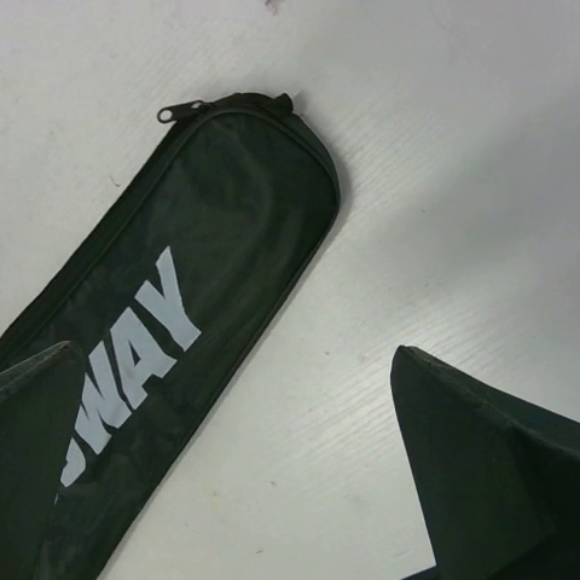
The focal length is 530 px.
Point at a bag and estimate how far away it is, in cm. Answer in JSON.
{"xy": [169, 289], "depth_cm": 31.5}
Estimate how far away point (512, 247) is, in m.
0.265
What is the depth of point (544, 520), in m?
0.074
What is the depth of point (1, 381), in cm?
11.0
